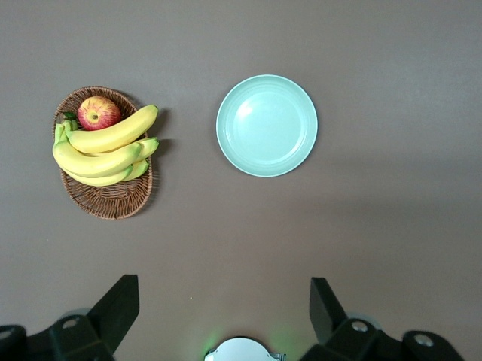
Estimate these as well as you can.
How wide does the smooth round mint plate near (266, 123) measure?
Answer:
7.8 in
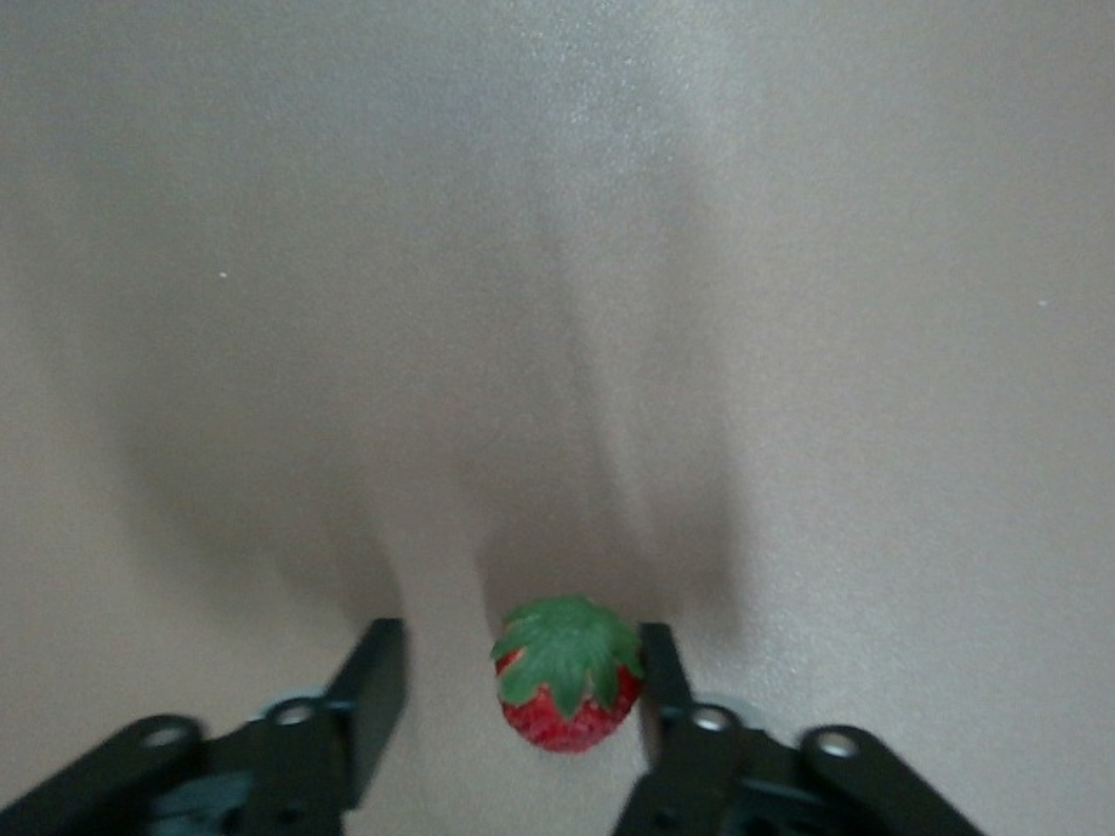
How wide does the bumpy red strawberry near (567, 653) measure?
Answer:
1.1 in
